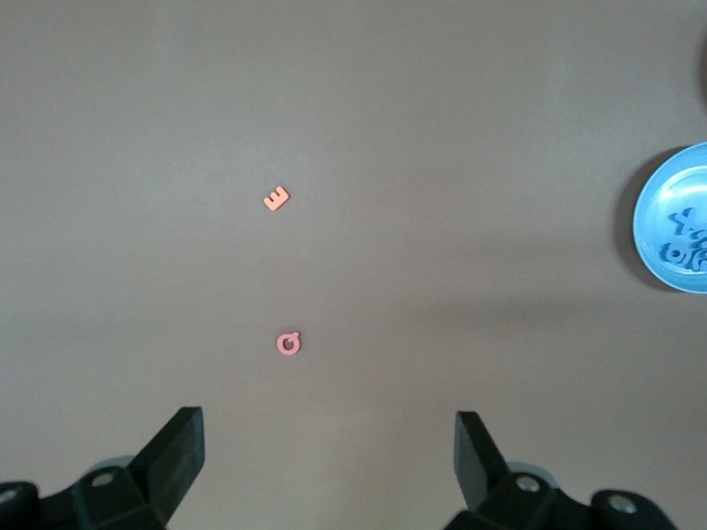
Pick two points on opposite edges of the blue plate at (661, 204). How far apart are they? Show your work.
Actual span ≈ 16.8 cm
Edge pixels: (669, 157), (669, 286)
Span in pixels = 286 - 157 = 129 px
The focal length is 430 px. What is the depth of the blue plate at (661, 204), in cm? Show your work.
Depth = focal length × actual span / span in pixels = 430 × 16.8 / 129 = 56.0 cm
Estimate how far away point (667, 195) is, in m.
0.56
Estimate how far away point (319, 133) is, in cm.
58.3
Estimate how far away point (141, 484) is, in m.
0.11
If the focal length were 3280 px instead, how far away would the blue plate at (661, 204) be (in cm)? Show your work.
Depth = focal length × actual span / span in pixels = 3280 × 16.8 / 129 = 427.2 cm
